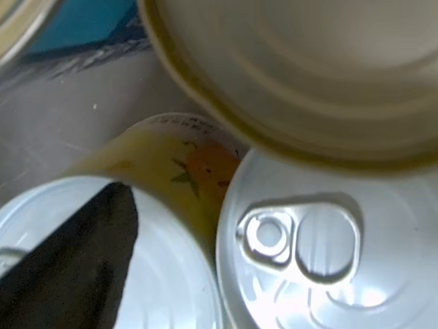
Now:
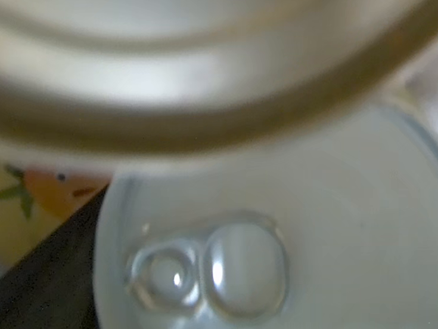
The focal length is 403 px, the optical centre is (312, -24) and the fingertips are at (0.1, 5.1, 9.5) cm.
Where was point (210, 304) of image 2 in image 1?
[296, 264]
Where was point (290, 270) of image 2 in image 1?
[360, 248]
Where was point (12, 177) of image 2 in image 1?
[180, 167]
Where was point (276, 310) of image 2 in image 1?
[345, 277]
